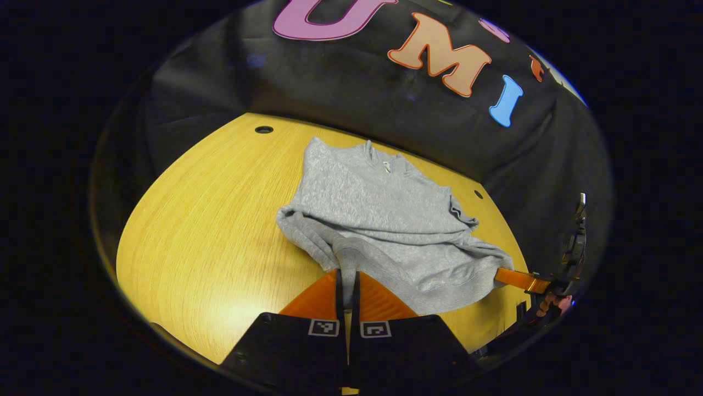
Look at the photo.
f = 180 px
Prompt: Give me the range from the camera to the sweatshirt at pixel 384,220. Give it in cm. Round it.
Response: 26 cm from the camera.

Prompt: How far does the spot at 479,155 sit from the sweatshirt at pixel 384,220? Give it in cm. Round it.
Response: Estimated: 62 cm.

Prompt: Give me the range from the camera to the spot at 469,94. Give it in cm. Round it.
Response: It's roughly 37 cm from the lens.

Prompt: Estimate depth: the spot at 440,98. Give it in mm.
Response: 403 mm from the camera.

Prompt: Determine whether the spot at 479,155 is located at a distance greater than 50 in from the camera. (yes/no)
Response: No.

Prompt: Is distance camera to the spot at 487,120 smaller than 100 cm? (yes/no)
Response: Yes.

